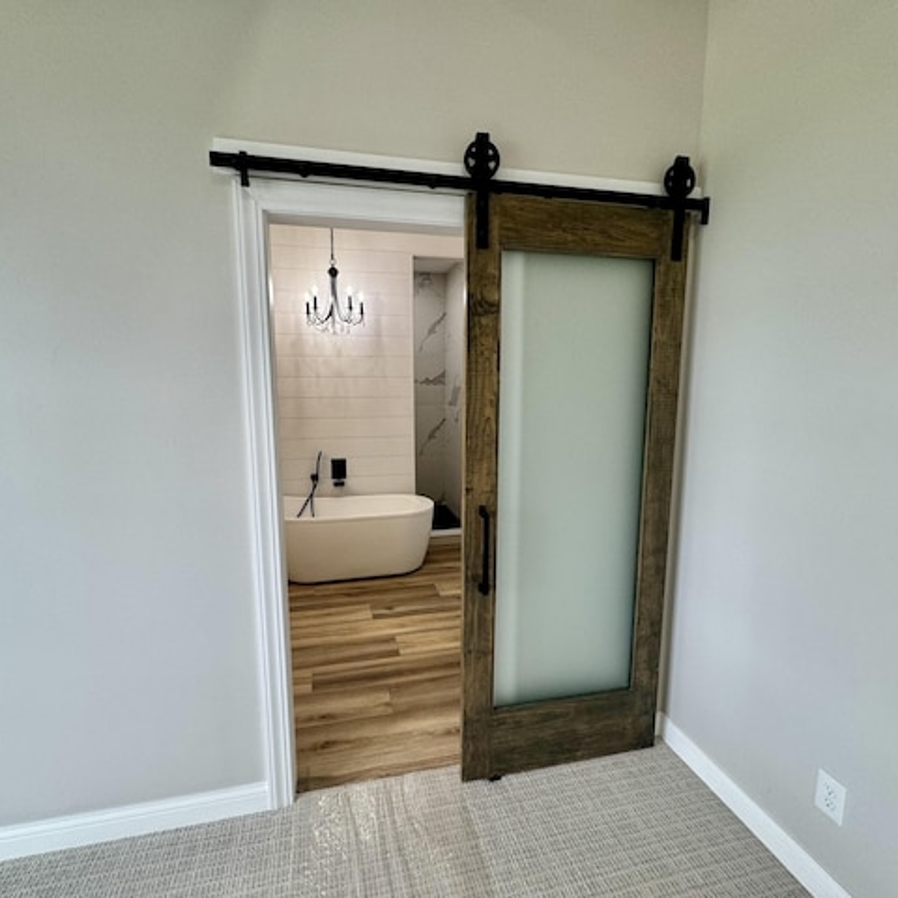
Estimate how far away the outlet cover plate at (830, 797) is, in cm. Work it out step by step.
Opposite edges: (819, 769), (840, 825)
Real span ≈ 17.6 cm
Span in pixels = sqrt((840 - 819)^2 + (825 - 769)^2) = 60 px
Focal length ≈ 510 px
Distance from the camera = focal length * real span / span in pixels = 510 * 17.6 / 60 = 149.6 cm
